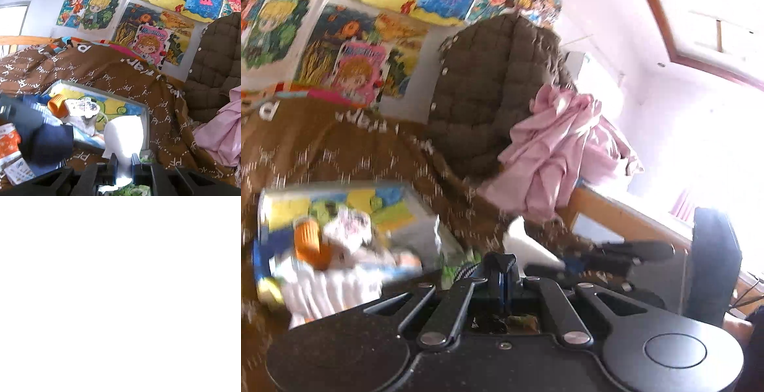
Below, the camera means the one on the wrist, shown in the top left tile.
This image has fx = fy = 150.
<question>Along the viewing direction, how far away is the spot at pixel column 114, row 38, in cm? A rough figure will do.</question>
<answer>The distance from the camera to the spot at pixel column 114, row 38 is 110 cm.</answer>
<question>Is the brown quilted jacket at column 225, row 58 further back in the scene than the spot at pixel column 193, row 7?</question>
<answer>Nope</answer>
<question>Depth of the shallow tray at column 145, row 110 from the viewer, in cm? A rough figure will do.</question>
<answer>The distance from the camera to the shallow tray at column 145, row 110 is 55 cm.</answer>
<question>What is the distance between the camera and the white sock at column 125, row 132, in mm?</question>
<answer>The white sock at column 125, row 132 appears at a camera distance of 139 mm.</answer>
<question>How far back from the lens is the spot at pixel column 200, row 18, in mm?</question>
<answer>The spot at pixel column 200, row 18 lies at roughly 893 mm from the camera.</answer>
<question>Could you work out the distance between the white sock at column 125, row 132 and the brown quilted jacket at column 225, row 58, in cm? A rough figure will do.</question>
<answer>The segment joining the white sock at column 125, row 132 and the brown quilted jacket at column 225, row 58 has a length of 68 cm.</answer>
